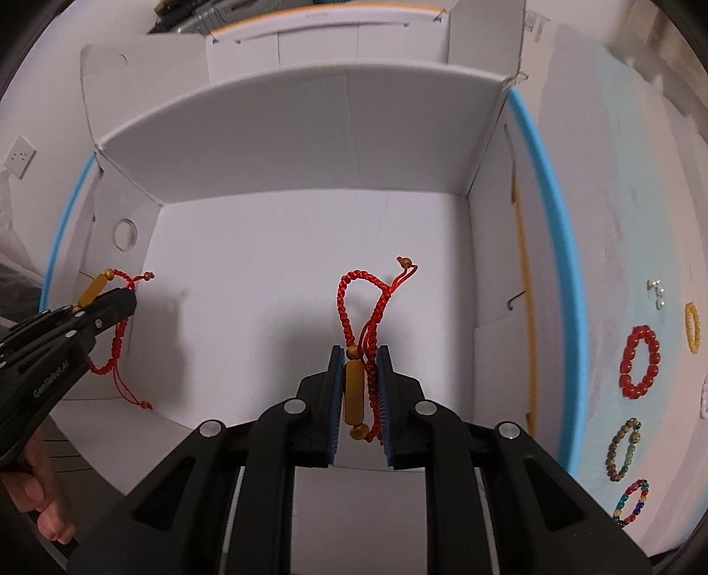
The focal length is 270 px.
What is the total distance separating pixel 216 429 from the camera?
0.200 feet

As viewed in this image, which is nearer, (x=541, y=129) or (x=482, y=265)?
(x=482, y=265)

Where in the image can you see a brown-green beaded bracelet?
(624, 449)

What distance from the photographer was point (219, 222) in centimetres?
23.1

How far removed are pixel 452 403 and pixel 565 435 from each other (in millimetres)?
115

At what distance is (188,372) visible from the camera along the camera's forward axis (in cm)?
19.5

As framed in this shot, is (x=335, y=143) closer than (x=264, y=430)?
No

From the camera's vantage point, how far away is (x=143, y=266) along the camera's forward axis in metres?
0.229

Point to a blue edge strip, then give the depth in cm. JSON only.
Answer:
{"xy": [571, 265], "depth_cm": 7.6}

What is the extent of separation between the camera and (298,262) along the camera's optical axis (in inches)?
8.34

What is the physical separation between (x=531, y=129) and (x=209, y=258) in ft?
0.844

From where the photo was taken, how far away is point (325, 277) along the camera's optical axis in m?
0.206

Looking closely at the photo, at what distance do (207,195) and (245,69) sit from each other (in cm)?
22.0

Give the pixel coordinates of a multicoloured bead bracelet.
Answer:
(633, 502)

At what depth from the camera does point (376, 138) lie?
16.7 cm

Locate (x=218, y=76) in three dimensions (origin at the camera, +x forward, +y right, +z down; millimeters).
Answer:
(272, -212, -316)

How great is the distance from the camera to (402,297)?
0.197 metres

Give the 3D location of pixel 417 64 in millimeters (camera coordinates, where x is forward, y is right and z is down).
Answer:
(109, 30, -122)

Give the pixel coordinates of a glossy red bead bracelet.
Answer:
(640, 362)

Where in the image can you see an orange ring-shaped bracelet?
(691,327)

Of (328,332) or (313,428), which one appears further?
(328,332)

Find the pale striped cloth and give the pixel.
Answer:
(620, 199)

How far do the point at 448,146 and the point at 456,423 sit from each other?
174 mm
